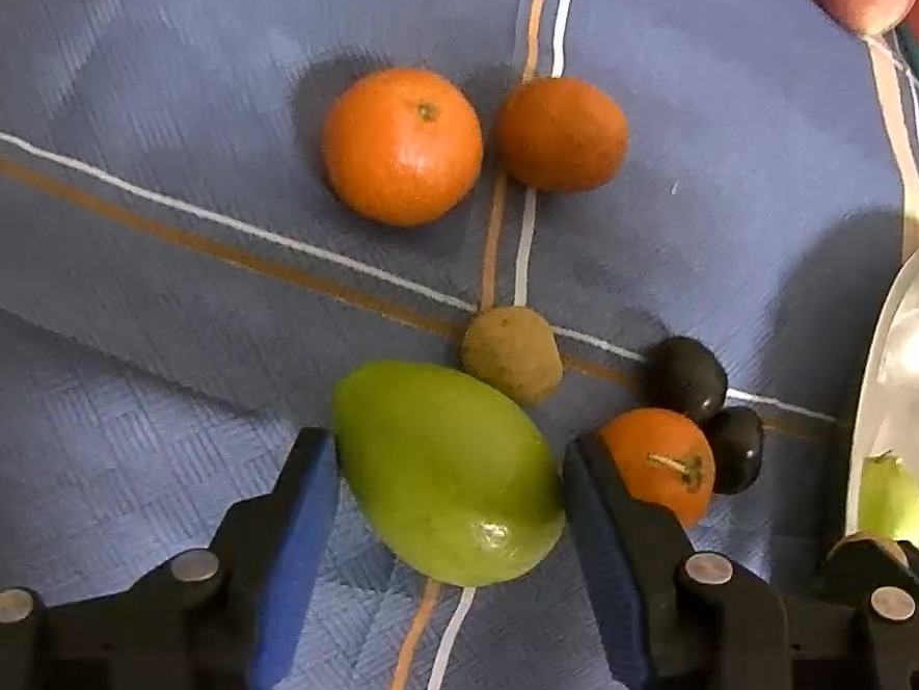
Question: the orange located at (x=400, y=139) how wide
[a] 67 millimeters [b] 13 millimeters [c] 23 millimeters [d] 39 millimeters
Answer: [d] 39 millimeters

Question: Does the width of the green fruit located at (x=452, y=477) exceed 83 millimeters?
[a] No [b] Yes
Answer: [a] No

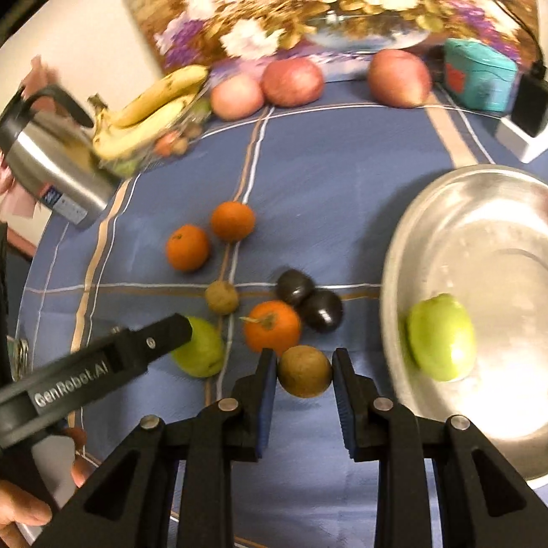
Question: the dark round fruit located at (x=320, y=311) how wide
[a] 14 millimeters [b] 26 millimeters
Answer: [b] 26 millimeters

